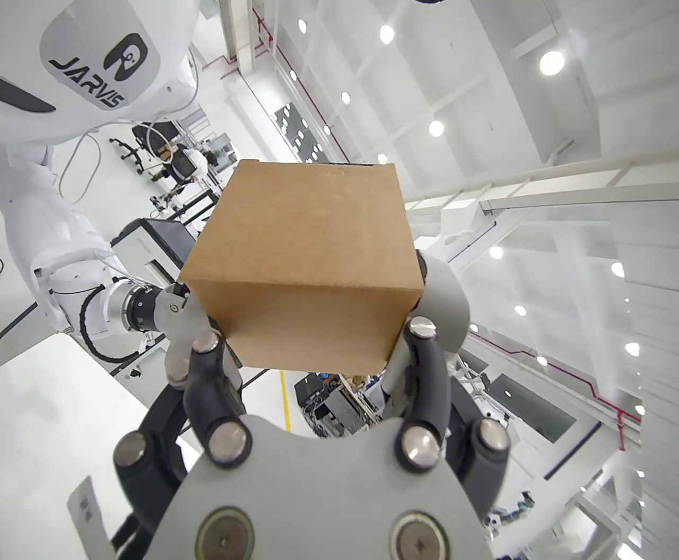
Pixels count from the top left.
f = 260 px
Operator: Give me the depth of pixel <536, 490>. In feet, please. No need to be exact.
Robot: The z-distance from the camera to pixel <536, 490> is 12ft.
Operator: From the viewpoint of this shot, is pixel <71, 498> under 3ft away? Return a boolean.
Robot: True
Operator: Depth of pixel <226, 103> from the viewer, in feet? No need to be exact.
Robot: The distance from the camera to pixel <226, 103> is 18ft.
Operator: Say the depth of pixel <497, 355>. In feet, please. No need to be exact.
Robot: Pixel <497, 355> sits 17ft from the camera.
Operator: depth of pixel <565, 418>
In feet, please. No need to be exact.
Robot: Pixel <565, 418> appears at a camera distance of 13ft.
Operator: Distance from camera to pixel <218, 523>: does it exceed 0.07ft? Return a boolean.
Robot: True
